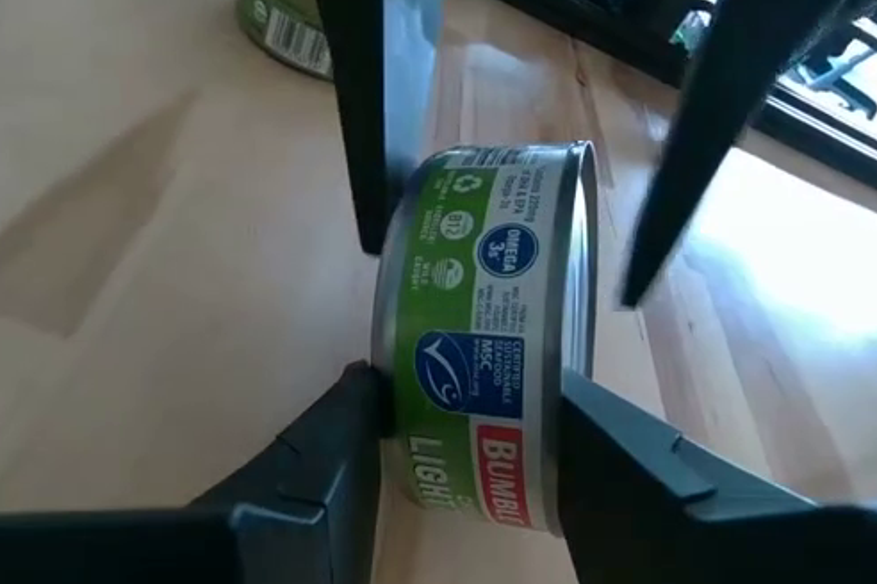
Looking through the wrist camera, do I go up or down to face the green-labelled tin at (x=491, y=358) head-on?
up
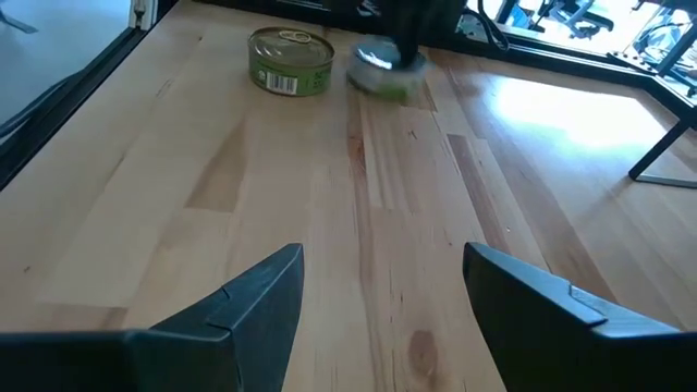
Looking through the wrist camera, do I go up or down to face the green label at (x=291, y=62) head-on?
up
